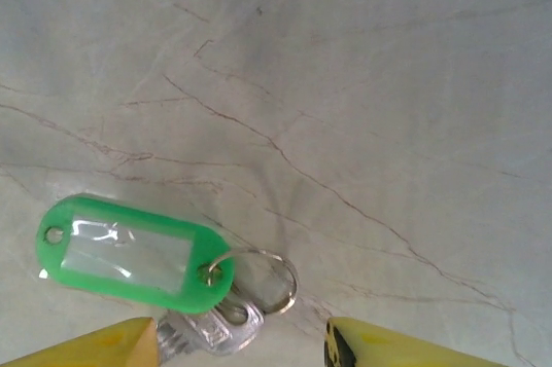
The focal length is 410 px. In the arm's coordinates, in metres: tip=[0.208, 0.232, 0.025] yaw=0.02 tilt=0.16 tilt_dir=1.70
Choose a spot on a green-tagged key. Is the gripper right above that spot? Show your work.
Green-tagged key: pixel (98, 246)
Spot straight below the gripper: (241, 303)
Error right in the picture ≈ -0.036 m
Error up in the picture ≈ 0.017 m
Picture right, in the arm's axes = (cos(yaw), sin(yaw)) = (cos(0.02), sin(0.02)) = (1.000, 0.020)
Picture up, in the arm's axes = (-sin(yaw), cos(yaw)) = (-0.020, 1.000)
Move = error right × picture right + error up × picture up = -0.036 × (1.000, 0.020) + 0.017 × (-0.020, 1.000) = (-0.036, 0.016) m
Target = tip + move = (0.208, 0.232) + (-0.036, 0.016) = (0.172, 0.248) m
Length of the move = √((-0.036)² + 0.016²) = 0.039 m
Lined up (within 0.02 m)? 0.039 ≥ 0.02, so no
